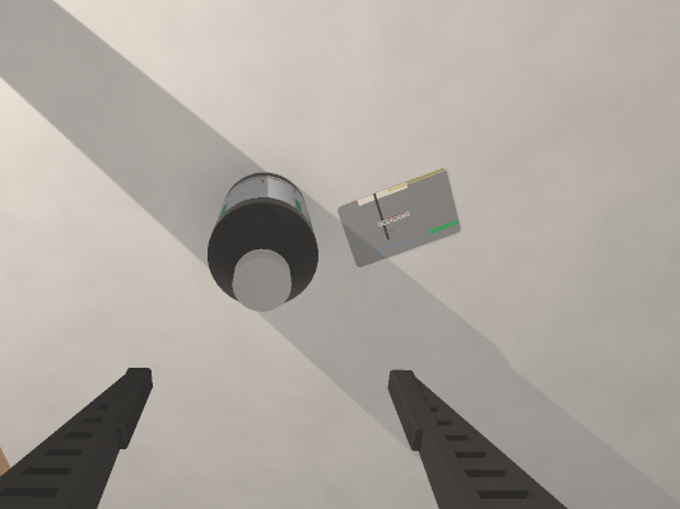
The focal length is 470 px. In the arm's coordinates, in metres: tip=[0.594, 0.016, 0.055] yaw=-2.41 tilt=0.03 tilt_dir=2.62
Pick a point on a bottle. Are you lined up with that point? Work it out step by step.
Bottle: at (262, 243)
Spot straight below the gripper: (270, 259)
Gap right in the picture ≈ -0.004 m
Gap up in the picture ≈ 0.002 m
Picture right, in the arm's axes = (cos(yaw), sin(yaw)) = (cos(-2.41), sin(-2.41)) = (-0.744, -0.668)
Picture up, in the arm's axes = (-sin(yaw), cos(yaw)) = (0.668, -0.744)
Move = gap right × picture right + gap up × picture up = -0.004 × (-0.744, -0.668) + 0.002 × (0.668, -0.744) = (0.004, 0.001) m
Goal = tip + move = (0.594, 0.016) + (0.004, 0.001) = (0.598, 0.017) m
Length of the move = √(0.004² + 0.001²) = 0.004 m
Lined up (within 0.02 m)? 0.004 < 0.02, so yes
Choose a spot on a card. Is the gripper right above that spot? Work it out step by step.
Card: at (400, 218)
Spot straight below the gripper: (270, 259)
Gap right in the picture ≈ 0.101 m
Gap up in the picture ≈ -0.014 m (as if seen from straight overhead; perspective puts the point's pixel above the landing spot)
Picture right, in the arm's axes = (cos(yaw), sin(yaw)) = (cos(-2.41), sin(-2.41)) = (-0.744, -0.668)
Picture up, in the arm's axes = (-sin(yaw), cos(yaw)) = (0.668, -0.744)
Move = gap right × picture right + gap up × picture up = 0.101 × (-0.744, -0.668) + (-0.014) × (0.668, -0.744) = (-0.084, -0.057) m
Goal = tip + move = (0.594, 0.016) + (-0.084, -0.057) = (0.510, -0.041) m
Length of the move = √((-0.084)² + (-0.057)²) = 0.102 m
Lined up (within 0.02 m)? 0.102 ≥ 0.02, so no
